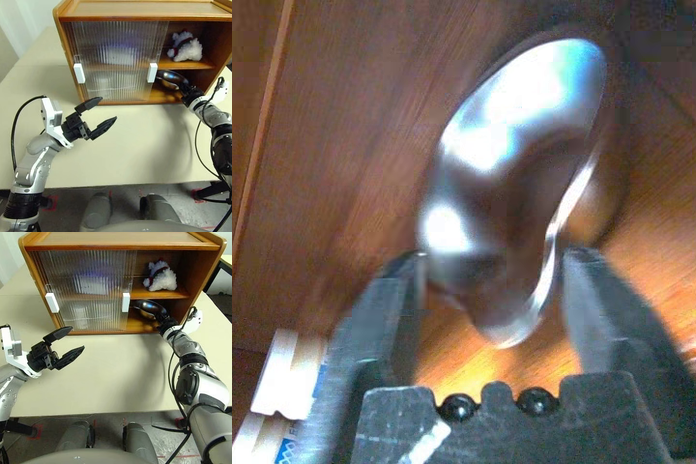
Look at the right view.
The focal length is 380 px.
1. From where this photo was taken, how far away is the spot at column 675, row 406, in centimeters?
Looks like 6.9 centimeters.
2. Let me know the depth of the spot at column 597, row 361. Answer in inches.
About 3.3 inches.
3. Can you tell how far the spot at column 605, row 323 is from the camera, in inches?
The spot at column 605, row 323 sits about 3.2 inches away.
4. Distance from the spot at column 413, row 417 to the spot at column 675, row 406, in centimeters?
Looks like 4.6 centimeters.
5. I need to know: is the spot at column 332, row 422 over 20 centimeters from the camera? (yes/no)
No.
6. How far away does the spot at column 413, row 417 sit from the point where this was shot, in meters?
It's about 0.061 meters away.
